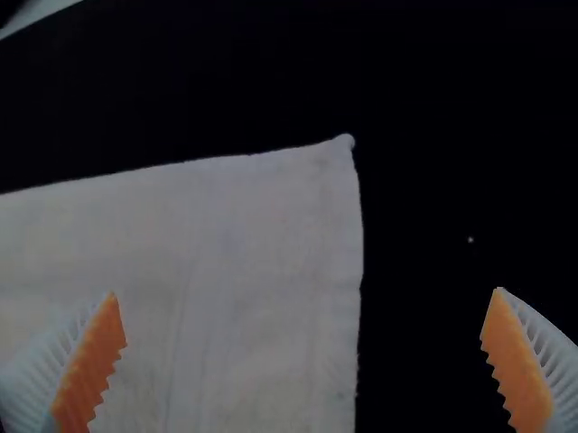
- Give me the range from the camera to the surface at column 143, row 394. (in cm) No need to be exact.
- Approximately 22 centimeters.
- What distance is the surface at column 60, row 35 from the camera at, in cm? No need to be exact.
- It's about 47 centimeters away.
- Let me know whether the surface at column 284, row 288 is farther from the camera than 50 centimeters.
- no
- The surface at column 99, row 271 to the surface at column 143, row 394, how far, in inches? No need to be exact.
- Close to 3 inches.
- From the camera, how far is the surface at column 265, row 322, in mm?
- About 221 millimeters from the camera.
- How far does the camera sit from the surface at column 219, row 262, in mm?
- It's 244 millimeters away.
